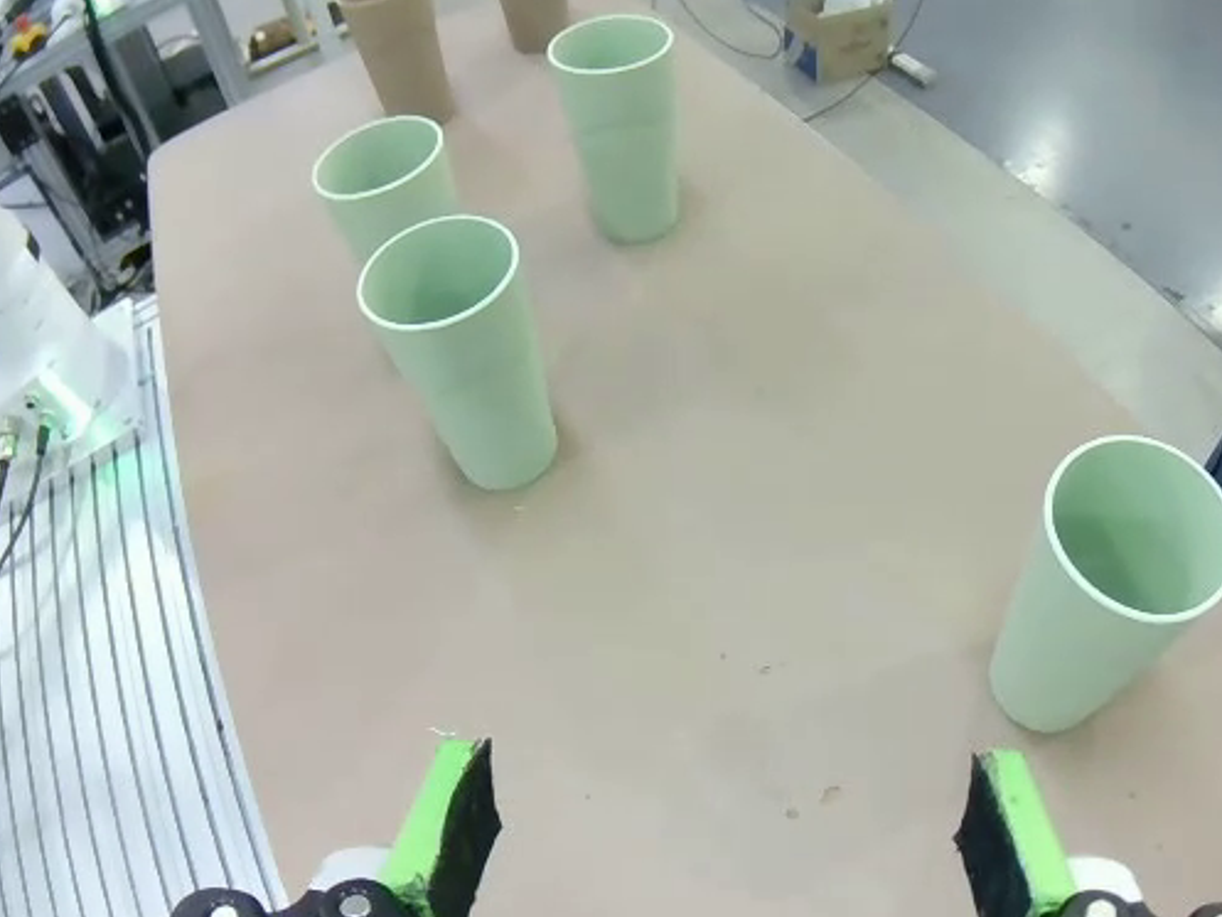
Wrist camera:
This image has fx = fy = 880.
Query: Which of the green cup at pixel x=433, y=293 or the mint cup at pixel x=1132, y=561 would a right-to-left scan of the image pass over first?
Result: the mint cup
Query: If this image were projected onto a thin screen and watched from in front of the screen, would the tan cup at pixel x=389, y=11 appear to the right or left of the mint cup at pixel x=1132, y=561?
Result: left
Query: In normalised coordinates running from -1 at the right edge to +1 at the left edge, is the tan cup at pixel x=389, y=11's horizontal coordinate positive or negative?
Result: positive
